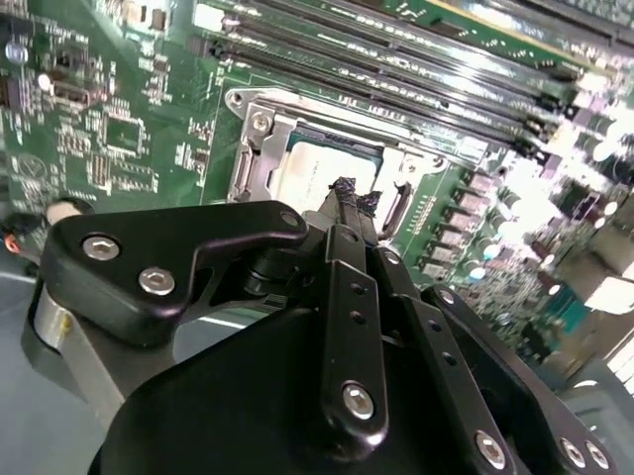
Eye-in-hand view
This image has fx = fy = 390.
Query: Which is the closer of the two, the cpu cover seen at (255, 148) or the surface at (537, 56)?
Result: Pretty sure it's the surface at (537, 56).
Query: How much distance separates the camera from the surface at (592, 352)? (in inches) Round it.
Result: 8 inches, roughly.
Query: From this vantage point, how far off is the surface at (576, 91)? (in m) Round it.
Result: That's 0.16 meters.
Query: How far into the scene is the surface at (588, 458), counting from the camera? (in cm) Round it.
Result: Depth: 8 centimeters.
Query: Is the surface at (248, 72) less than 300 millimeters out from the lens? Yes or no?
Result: Yes.
